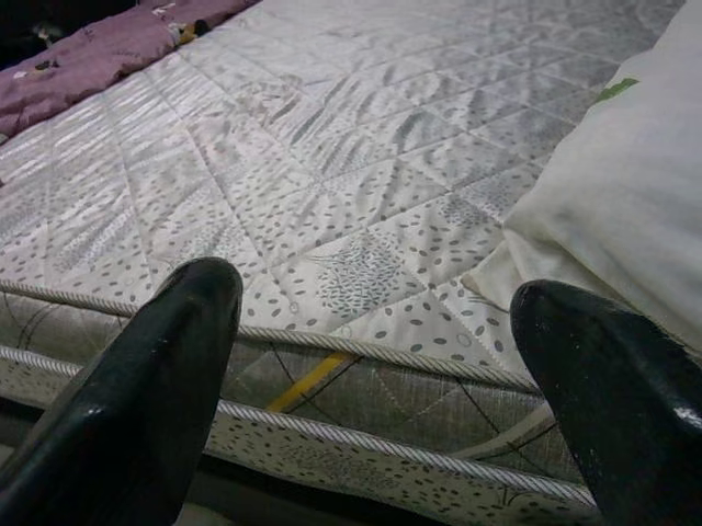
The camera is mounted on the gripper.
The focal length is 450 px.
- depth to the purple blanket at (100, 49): 104.7cm
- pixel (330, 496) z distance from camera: 44.1cm
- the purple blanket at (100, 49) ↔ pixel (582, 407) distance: 128.0cm
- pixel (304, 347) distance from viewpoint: 32.8cm
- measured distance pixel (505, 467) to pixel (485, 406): 4.8cm
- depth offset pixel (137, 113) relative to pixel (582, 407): 67.1cm
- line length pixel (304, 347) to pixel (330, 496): 20.5cm
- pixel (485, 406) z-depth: 28.4cm
